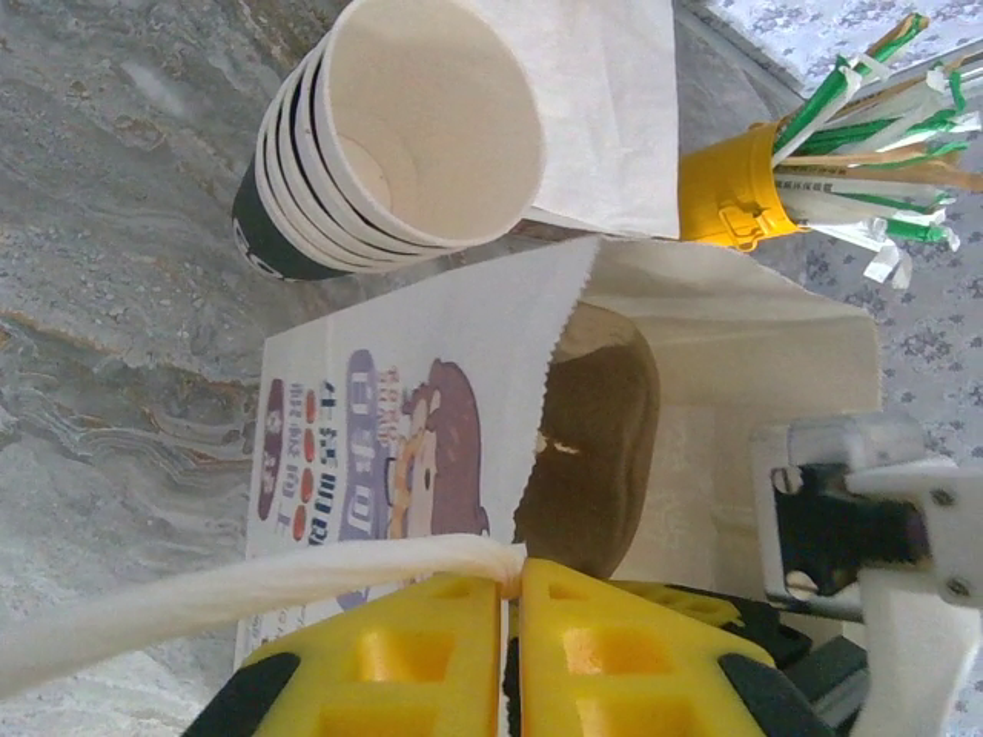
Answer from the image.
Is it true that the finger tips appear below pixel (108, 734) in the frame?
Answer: no
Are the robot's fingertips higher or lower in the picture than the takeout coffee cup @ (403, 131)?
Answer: lower
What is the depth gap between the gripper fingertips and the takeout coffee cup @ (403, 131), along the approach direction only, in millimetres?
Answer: 228 mm
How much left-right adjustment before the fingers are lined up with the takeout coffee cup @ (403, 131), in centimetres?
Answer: left 4.8 cm
